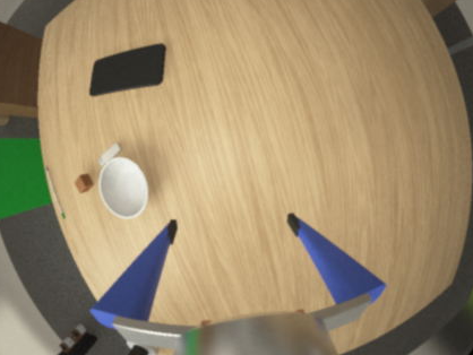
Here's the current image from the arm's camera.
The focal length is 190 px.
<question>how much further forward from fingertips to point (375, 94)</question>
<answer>10.2 centimeters</answer>
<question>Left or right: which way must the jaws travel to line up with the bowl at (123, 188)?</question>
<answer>left</answer>
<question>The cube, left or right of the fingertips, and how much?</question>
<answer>left by 24.2 centimeters</answer>
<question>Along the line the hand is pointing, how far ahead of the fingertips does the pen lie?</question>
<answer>14.9 centimeters</answer>
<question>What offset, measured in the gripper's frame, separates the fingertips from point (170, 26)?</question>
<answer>left by 9.1 centimeters, then up by 24.4 centimeters, then forward by 17.0 centimeters</answer>
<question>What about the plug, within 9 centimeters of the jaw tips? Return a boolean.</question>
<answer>false</answer>
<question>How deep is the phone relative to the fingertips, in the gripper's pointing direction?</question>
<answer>15.7 centimeters</answer>
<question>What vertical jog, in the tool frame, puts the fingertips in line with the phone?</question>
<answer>up by 16.7 centimeters</answer>
